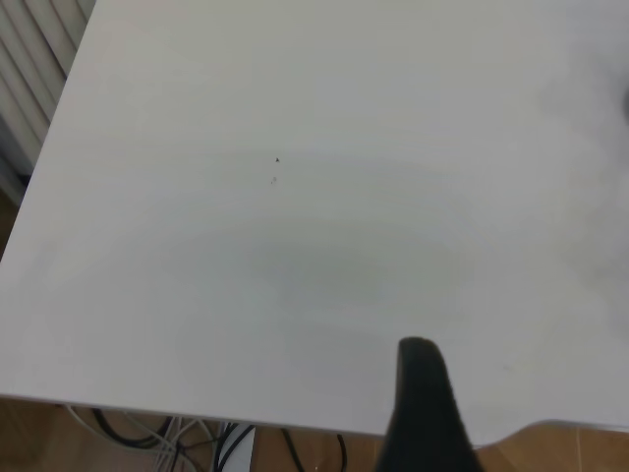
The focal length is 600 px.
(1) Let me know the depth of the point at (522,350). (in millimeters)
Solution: around 467 millimeters
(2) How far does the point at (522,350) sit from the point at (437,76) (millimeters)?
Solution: around 287 millimeters
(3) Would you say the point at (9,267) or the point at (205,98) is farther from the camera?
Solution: the point at (205,98)
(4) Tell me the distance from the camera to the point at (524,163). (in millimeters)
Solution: around 553 millimeters
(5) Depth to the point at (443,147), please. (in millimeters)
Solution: around 563 millimeters
